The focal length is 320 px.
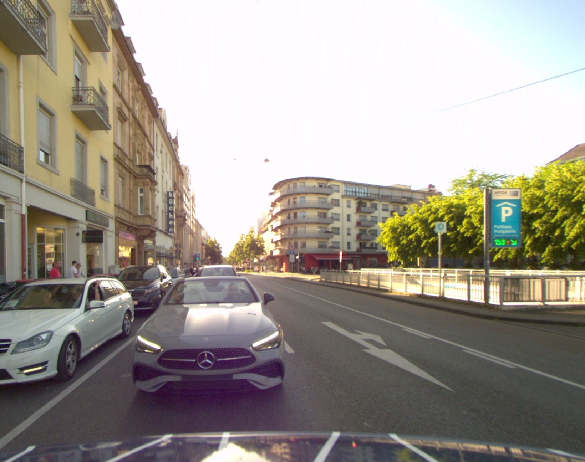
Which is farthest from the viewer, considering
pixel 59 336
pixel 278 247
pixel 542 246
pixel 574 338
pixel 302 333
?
pixel 278 247

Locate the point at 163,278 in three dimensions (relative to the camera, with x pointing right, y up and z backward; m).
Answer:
(-4.75, -1.68, -11.06)

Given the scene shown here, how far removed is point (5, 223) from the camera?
8606 mm

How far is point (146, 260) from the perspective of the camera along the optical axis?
28.3 metres

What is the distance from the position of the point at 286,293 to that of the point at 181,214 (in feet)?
103

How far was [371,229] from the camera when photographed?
240 feet

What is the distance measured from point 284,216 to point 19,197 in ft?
190

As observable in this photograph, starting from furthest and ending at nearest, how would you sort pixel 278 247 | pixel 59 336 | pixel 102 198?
1. pixel 278 247
2. pixel 102 198
3. pixel 59 336

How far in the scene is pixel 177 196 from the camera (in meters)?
44.3

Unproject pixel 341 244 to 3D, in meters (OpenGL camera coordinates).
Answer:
(8.86, -2.95, -68.04)

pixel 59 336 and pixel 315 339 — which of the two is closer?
pixel 59 336

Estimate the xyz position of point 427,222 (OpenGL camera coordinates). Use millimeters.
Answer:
(11910, 570, -33573)

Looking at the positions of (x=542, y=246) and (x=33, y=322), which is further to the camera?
(x=542, y=246)

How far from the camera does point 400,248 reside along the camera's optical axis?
117 ft

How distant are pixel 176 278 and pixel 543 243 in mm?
22887

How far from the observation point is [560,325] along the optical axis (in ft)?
32.0

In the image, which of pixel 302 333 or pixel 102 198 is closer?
pixel 302 333

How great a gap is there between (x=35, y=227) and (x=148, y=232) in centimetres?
1075

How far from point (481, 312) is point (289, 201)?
183 ft

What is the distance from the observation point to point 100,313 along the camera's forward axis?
4.84 m

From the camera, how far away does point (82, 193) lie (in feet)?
46.6

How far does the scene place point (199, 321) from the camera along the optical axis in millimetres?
4067

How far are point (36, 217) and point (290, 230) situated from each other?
2109 inches
